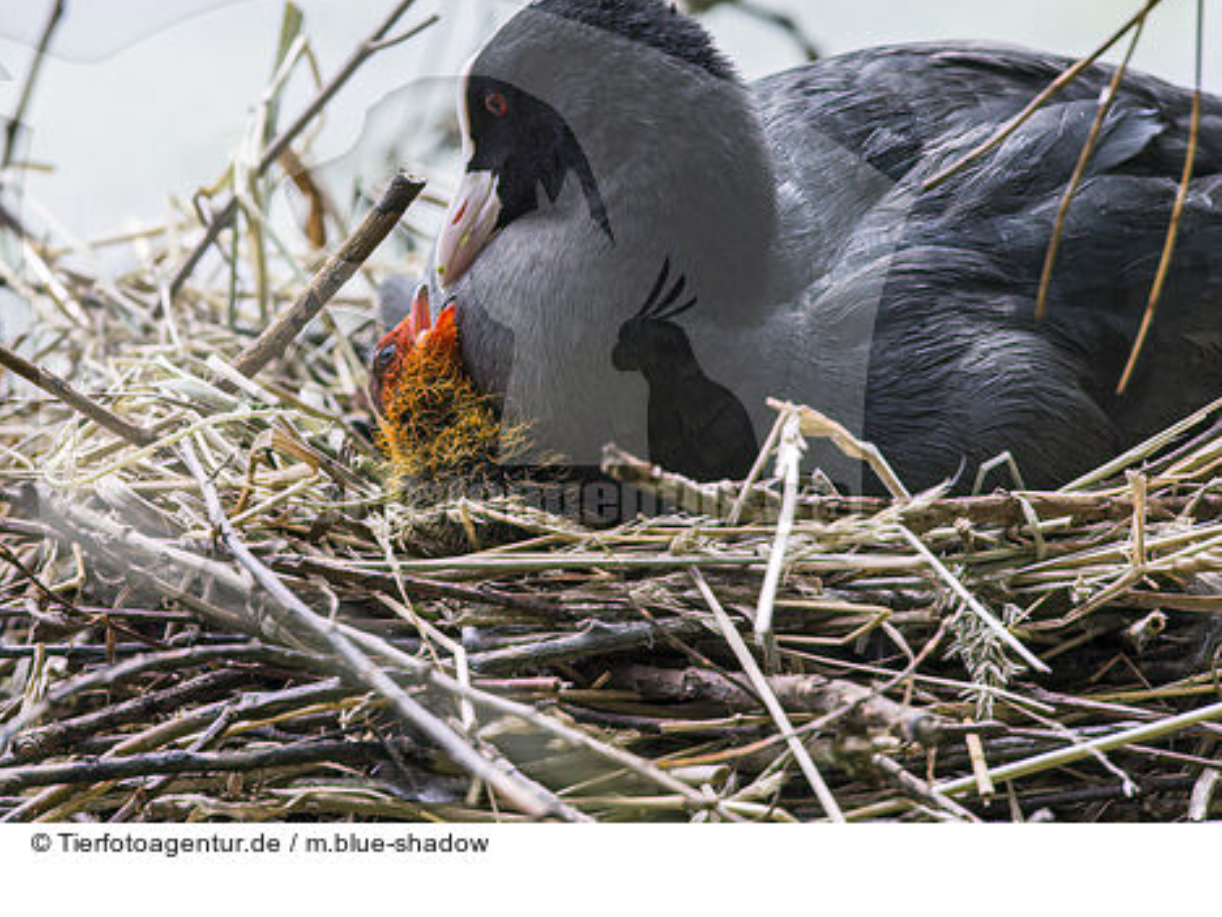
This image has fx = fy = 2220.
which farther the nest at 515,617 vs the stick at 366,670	the nest
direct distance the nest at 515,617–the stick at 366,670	11.0 cm
